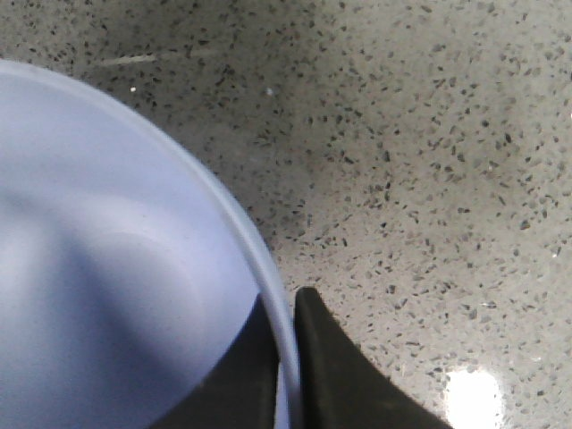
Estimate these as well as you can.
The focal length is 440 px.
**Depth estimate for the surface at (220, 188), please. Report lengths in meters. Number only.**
0.153

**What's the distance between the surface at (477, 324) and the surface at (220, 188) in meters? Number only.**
0.099

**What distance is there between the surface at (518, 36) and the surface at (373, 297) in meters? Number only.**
0.098

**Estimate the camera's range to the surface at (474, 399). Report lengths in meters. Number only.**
0.151

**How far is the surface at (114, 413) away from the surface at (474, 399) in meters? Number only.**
0.122

